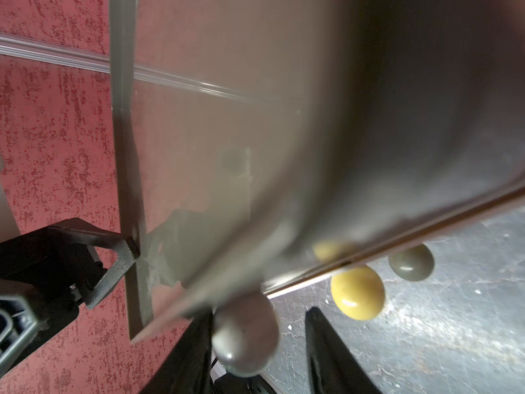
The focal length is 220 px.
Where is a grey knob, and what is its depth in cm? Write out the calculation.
Position in the image: (244, 336)
Edge pixels: (213, 351), (277, 321)
Size in the image = sqrt((277 - 213)^2 + (351 - 321)^2) = 71 px
Real size: about 2.6 cm
Depth = focal length * real size / size in the image = 220 * 2.6 / 71 = 8.1 cm
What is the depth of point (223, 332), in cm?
8.2
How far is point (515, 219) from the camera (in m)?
0.150
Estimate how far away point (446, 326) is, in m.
0.187
